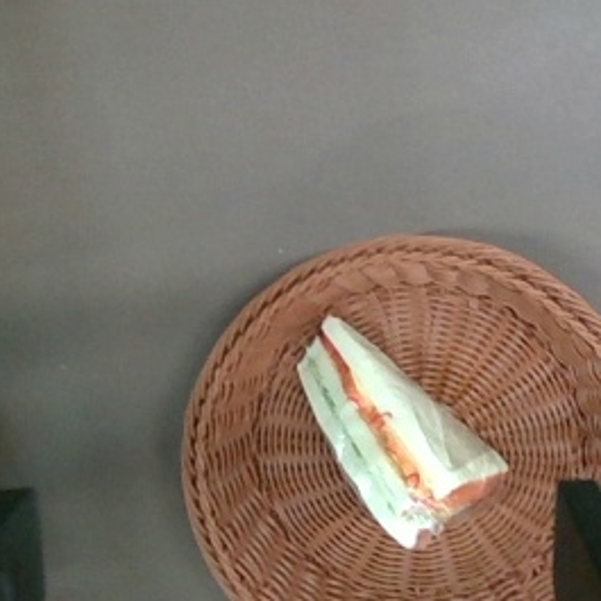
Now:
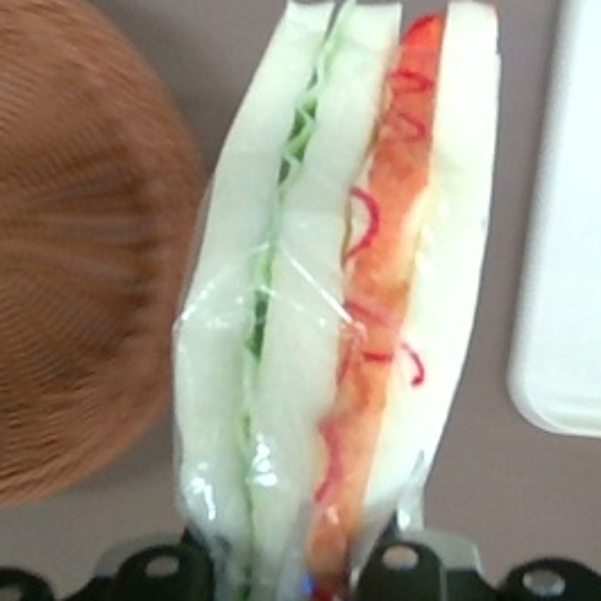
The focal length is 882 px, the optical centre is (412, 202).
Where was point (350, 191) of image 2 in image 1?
out of view
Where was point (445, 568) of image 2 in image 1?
on the gripper
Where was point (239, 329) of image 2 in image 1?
out of view
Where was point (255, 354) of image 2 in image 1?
out of view
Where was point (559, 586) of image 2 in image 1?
on the gripper
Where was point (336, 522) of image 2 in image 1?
out of view
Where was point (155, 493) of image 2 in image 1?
out of view
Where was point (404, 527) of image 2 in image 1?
on the gripper
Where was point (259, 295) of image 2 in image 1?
out of view
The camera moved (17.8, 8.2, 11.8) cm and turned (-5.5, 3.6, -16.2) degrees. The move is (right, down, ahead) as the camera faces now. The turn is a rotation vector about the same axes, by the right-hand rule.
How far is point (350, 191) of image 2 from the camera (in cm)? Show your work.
Same point in image 1: out of view, so can't triangulate
Depth by eye ≈ 13.3 cm
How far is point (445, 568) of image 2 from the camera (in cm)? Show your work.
Same point in image 1: it moves with the camera, so can't triangulate
Depth by eye ≈ 11.7 cm
